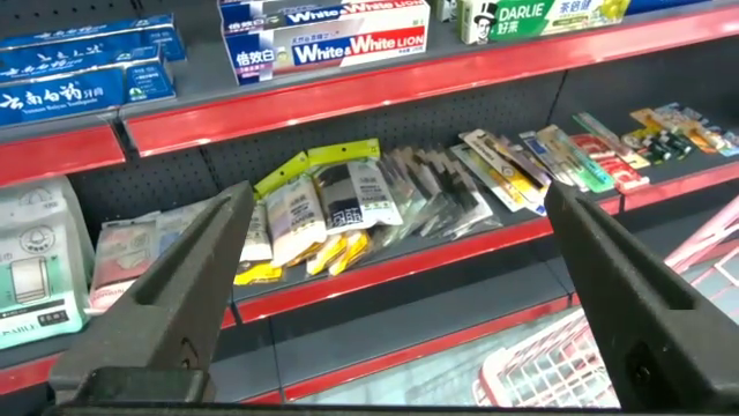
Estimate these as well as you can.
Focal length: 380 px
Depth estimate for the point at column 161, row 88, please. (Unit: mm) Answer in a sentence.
The range from the camera to the point at column 161, row 88 is 408 mm.
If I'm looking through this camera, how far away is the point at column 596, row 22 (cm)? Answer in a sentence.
The range from the camera to the point at column 596, row 22 is 49.7 cm.
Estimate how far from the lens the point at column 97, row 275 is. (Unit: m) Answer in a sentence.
The point at column 97, row 275 has a depth from the camera of 0.720 m.
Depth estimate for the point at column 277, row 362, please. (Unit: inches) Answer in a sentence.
The point at column 277, row 362 has a depth from the camera of 39.9 in.
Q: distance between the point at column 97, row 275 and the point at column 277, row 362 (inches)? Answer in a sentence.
From the point at column 97, row 275 to the point at column 277, row 362 it is 19.1 in.
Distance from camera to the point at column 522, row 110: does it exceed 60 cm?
Yes.
